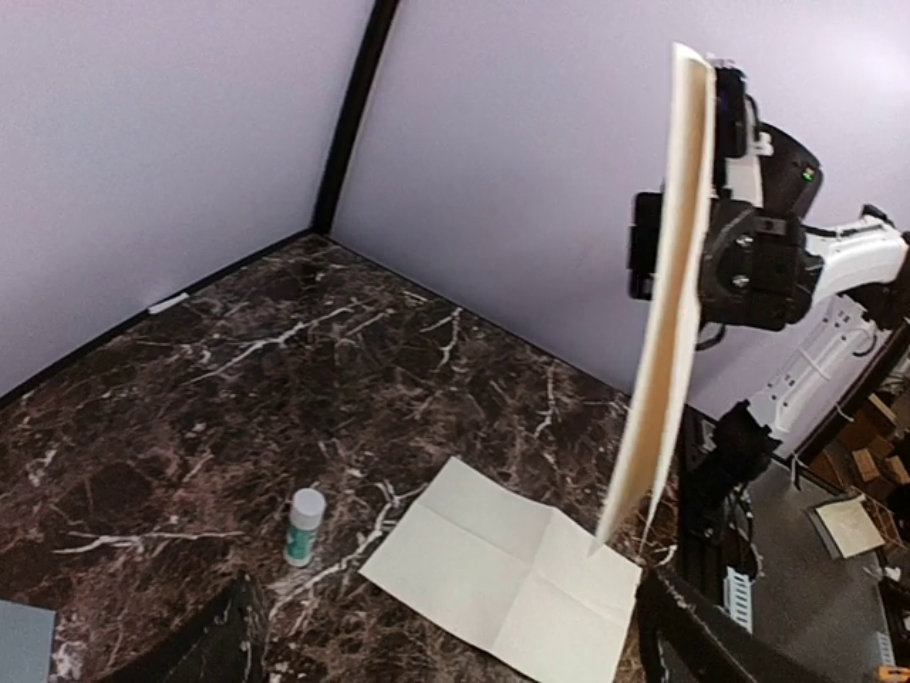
Q1. The sheet at (x=491, y=562) closer than 70 centimetres to the fingertips?
A1. yes

Q2. How far across, left or right, is the small glue stick at (x=307, y=505) from the jaws, in cm? Digits only. Count right as positive.
A2. -9.9

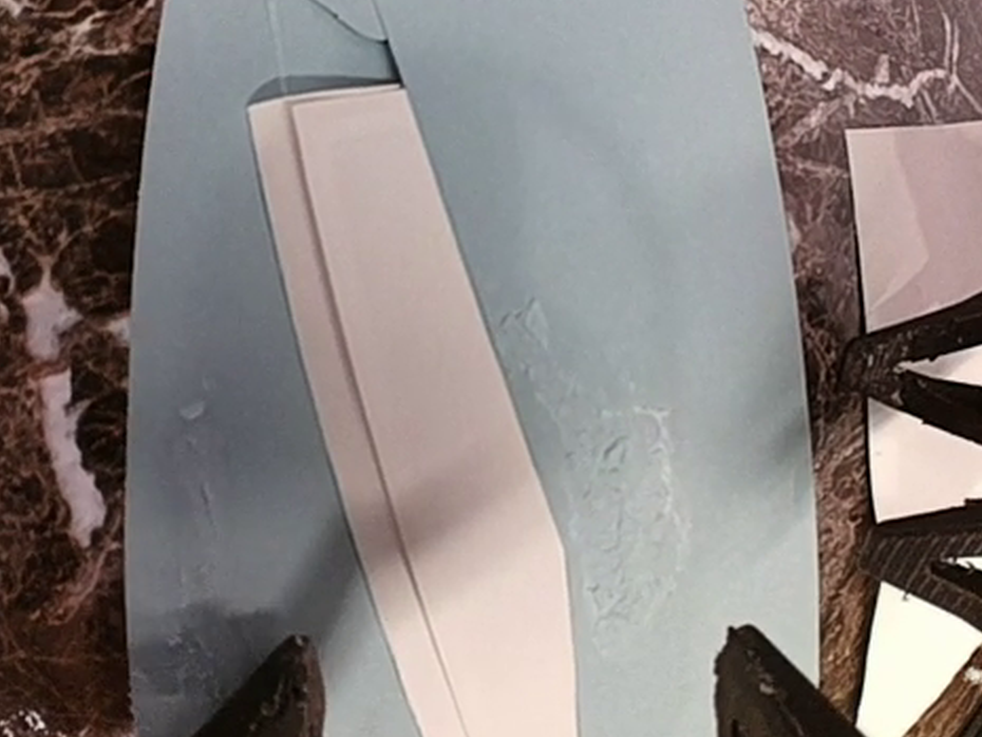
Q3. The envelope at (x=588, y=93) closer than 4.5 centimetres to the fingertips?
A3. no

